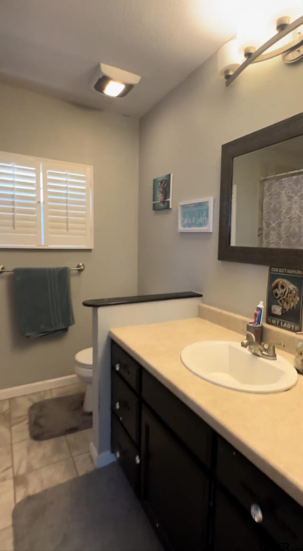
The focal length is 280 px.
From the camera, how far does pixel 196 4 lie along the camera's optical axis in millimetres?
1283

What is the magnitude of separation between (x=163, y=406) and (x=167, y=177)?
1600 mm

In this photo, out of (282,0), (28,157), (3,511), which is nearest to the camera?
(282,0)

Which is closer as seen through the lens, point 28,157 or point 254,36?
point 254,36

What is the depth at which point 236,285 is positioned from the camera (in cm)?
154

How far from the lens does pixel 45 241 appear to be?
88.2 inches

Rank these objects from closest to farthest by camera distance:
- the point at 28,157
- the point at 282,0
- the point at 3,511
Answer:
the point at 282,0 → the point at 3,511 → the point at 28,157

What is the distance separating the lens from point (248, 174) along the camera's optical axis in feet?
4.63

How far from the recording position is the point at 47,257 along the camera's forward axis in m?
2.29

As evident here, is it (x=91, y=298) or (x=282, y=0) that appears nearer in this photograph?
(x=282, y=0)

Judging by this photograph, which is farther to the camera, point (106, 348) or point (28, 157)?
point (28, 157)

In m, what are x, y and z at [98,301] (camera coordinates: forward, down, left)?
(1.53, 0.14, 0.29)

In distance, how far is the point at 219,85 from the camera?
5.19 feet

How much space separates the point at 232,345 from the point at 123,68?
5.81 feet

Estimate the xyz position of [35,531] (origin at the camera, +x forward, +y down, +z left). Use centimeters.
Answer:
(125, 114, 51)

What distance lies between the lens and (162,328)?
4.99 ft

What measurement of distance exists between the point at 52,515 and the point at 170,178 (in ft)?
6.77

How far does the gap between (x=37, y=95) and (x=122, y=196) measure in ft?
3.15

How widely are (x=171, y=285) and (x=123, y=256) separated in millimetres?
671

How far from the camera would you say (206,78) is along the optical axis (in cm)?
168

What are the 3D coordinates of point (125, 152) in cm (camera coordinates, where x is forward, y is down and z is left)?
(249, -109, 23)

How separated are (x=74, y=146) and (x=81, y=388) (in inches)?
79.6

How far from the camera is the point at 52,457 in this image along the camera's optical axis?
5.49 feet
